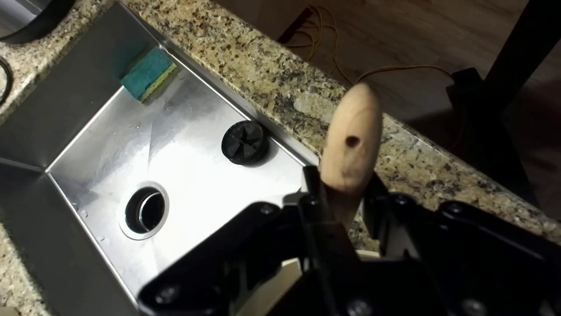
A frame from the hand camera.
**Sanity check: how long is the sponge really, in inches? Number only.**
4.3

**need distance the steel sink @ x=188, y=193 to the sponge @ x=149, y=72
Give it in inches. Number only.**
11.1

